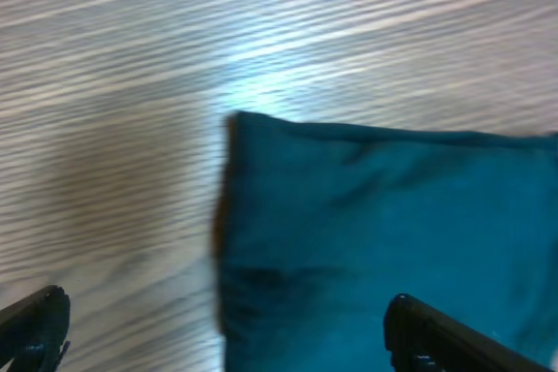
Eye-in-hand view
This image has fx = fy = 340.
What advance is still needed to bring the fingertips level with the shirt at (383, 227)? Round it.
9 centimetres.

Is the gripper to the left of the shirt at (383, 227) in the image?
Yes.

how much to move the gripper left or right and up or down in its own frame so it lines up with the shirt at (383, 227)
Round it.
Right by 9 centimetres, down by 4 centimetres.

